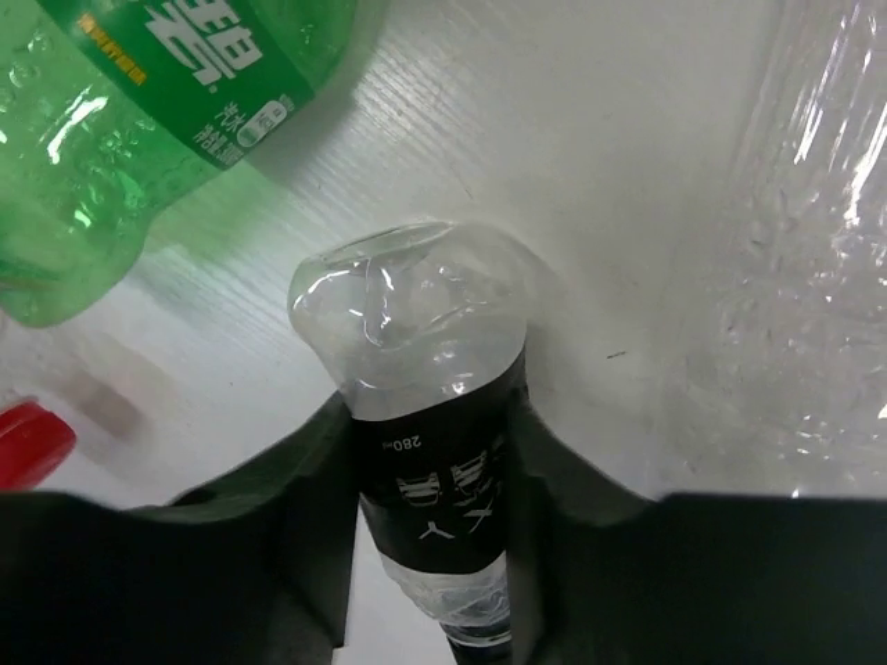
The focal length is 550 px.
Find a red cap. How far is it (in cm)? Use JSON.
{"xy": [38, 439], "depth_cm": 16.2}
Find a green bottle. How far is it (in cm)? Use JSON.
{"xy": [133, 100], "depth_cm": 11.0}
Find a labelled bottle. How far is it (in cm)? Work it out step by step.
Position in the image: (410, 312)
Edges: (407, 226), (407, 595)
Size in the image = 595 - 226 = 369 px
Physical size ≈ 10.5 cm
Depth = focal length × physical size / size in the image = 550 × 10.5 / 369 = 15.7 cm
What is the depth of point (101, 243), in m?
0.13
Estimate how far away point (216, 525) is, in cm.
5.3
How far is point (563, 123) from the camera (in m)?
0.15
